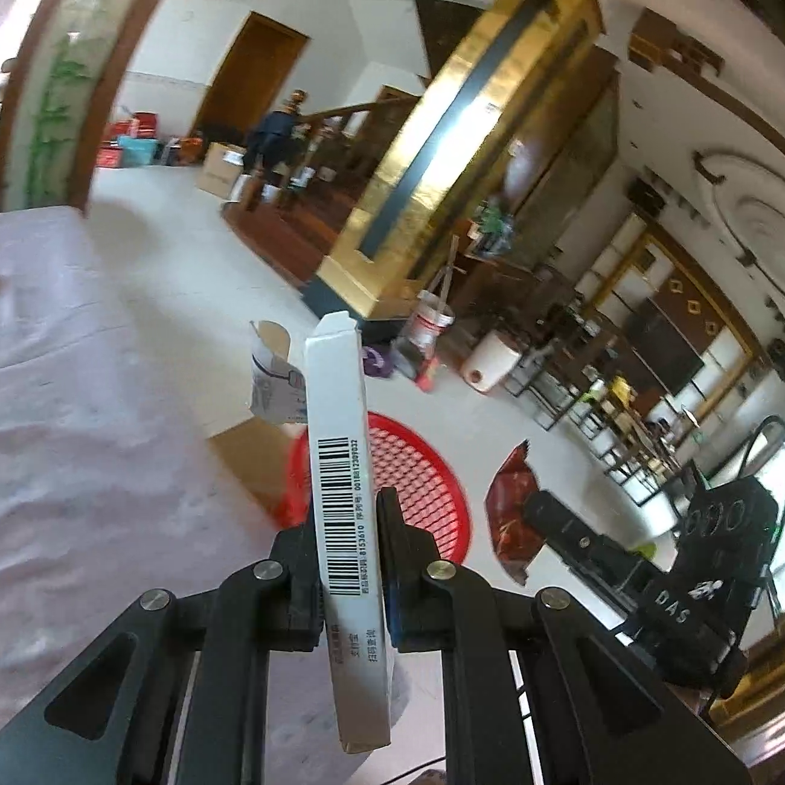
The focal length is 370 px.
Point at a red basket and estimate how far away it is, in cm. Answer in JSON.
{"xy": [417, 476], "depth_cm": 43.8}
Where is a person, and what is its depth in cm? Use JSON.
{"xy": [279, 138], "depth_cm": 220.3}
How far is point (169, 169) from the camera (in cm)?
299.5
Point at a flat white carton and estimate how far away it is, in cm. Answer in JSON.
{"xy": [342, 459], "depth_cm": 8.2}
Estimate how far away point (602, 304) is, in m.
3.964
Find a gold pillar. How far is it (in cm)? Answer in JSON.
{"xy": [417, 168], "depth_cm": 156.5}
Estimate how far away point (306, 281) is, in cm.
226.8
